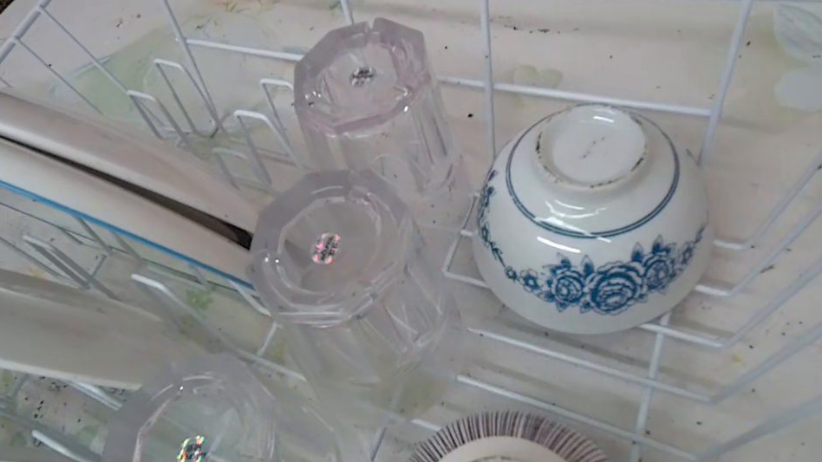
From the middle of the image, which direction, left or right, should a sideways sweep go so that it reaches the border having never met the dish rack at pixel <722, 397>? Answer: left
Cutting the print down the middle and keeping only the left piece, would you still have most of the dish rack at pixel <722, 397>? Answer: no
If you read the photo like a line of Hebrew text, does the blue-and-white floral bowl at pixel <595, 242> come before or after the middle? Answer: before
